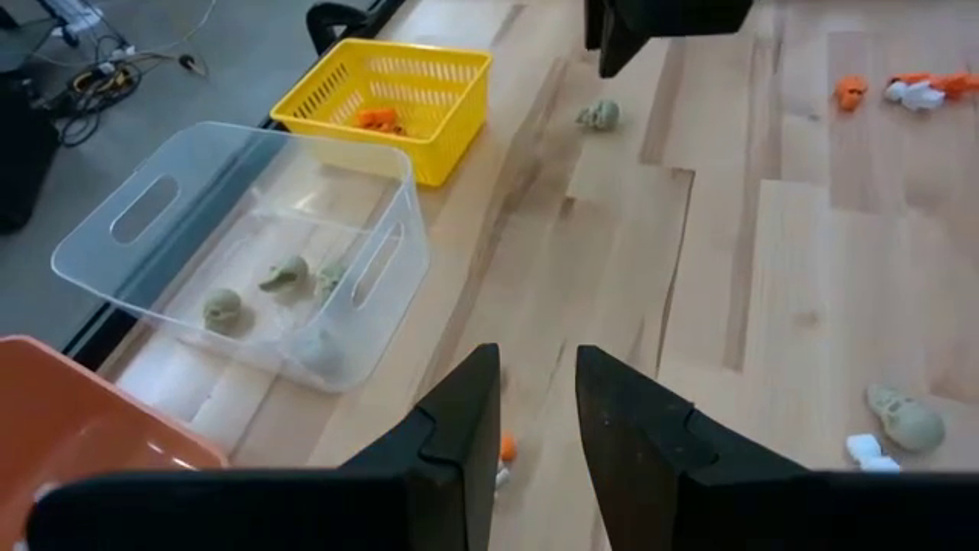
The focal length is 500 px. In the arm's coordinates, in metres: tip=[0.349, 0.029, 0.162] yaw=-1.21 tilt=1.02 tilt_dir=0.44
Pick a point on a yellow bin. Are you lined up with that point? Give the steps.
Yellow bin: pixel (372, 75)
Where the gripper would land, going straight down: (561, 532)
Offset right in the picture ≈ -0.142 m
Offset up in the picture ≈ 0.376 m
Picture right, in the arm's axes = (cos(yaw), sin(yaw)) = (cos(-1.21), sin(-1.21)) = (0.353, -0.936)
Picture up, in the arm's axes = (-sin(yaw), cos(yaw)) = (0.936, 0.353)
Move = offset right × picture right + offset up × picture up = -0.142 × (0.353, -0.936) + 0.376 × (0.936, 0.353) = (0.302, 0.266) m
Goal = tip + move = (0.349, 0.029) + (0.302, 0.266) = (0.651, 0.295) m
Distance to move = √(0.302² + 0.266²) = 0.402 m
Lined up (within 0.02 m)? 0.402 ≥ 0.02, so no
